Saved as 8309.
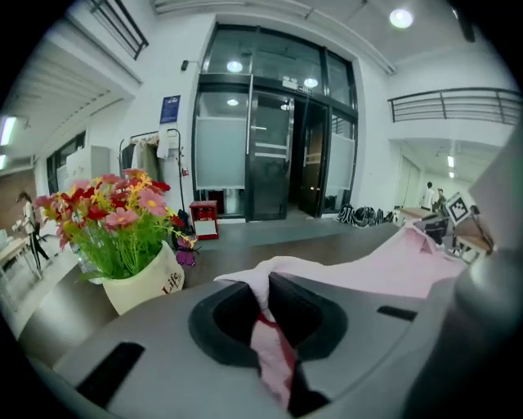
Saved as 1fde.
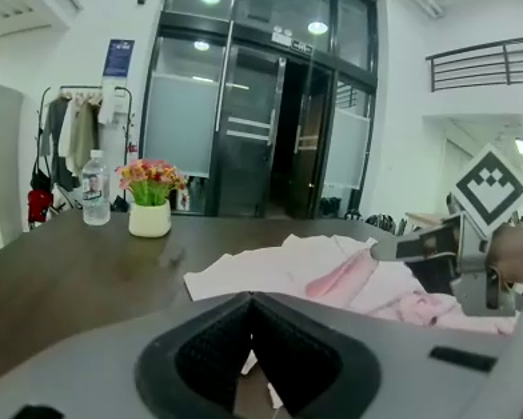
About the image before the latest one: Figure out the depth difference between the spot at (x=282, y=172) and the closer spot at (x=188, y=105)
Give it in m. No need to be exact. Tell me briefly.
It's 0.9 meters farther away.

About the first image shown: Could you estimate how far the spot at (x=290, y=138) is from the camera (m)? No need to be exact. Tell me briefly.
About 2.0 meters.

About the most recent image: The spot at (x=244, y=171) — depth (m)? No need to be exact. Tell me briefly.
It's 2.7 meters away.

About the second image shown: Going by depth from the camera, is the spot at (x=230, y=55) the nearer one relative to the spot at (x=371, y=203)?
yes

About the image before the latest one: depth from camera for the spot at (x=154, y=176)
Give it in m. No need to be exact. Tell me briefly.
It's about 1.2 meters away.

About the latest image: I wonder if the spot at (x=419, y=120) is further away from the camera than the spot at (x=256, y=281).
yes

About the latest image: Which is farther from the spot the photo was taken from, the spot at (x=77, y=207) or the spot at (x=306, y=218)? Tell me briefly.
The spot at (x=306, y=218) is farther.

